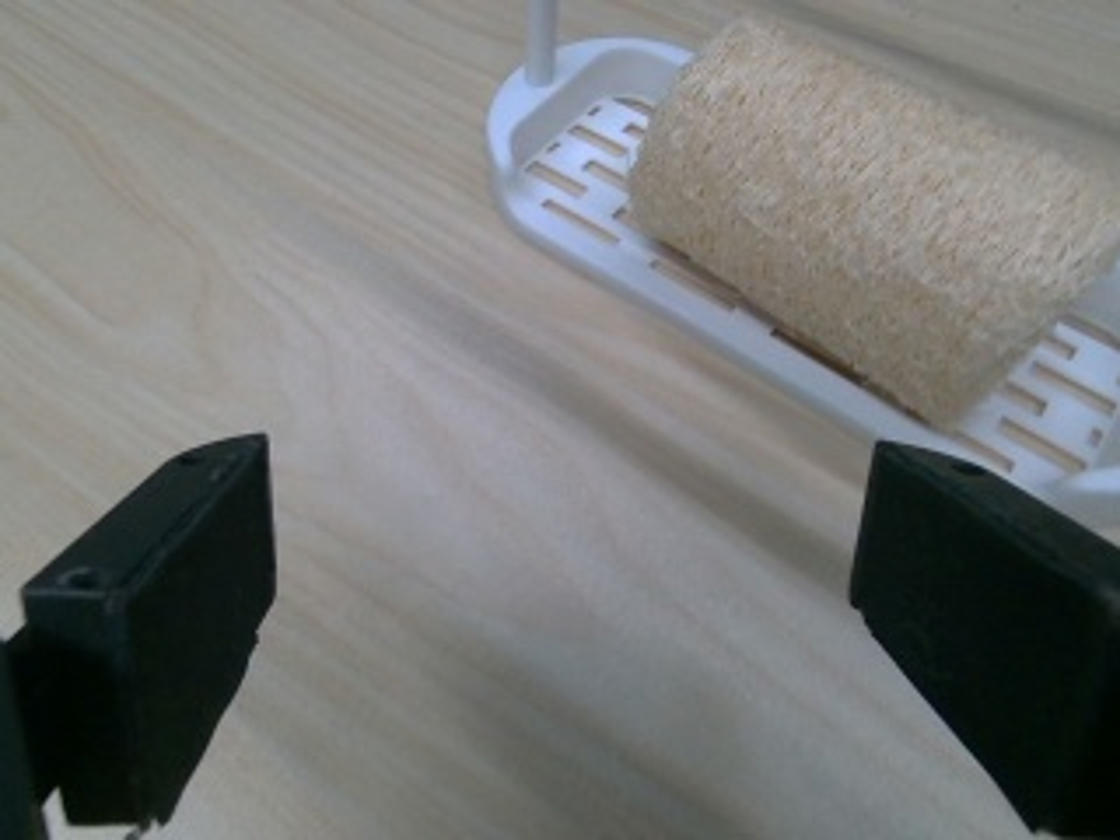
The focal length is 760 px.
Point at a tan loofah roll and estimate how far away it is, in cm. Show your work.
Pixel: (908, 232)
Opposite edges: (687, 71), (1053, 318)
Apparent span = √((1053 - 687)² + (318 - 71)²) = 442 px
Real span ≈ 7.7 cm
Depth = focal length · real span / apparent span = 760 · 7.7 / 442 = 13.2 cm
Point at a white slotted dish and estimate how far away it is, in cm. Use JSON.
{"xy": [1100, 428], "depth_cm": 15.6}
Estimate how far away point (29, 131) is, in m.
0.211
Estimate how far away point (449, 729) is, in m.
0.132
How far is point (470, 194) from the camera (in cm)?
19.5
